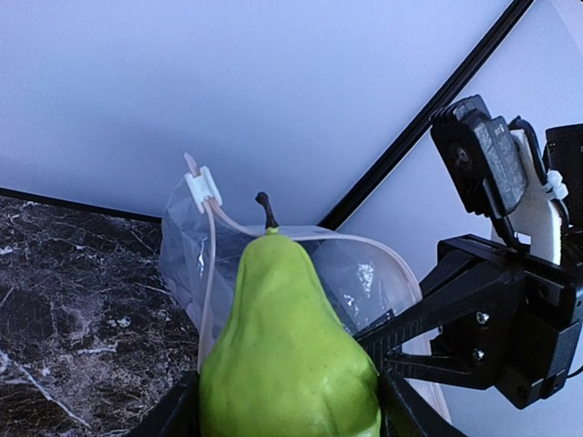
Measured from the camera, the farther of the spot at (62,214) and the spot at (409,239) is the spot at (409,239).
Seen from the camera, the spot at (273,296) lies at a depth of 3.5 in.
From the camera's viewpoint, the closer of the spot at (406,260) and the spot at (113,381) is the spot at (113,381).
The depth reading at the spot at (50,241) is 11.7 in.
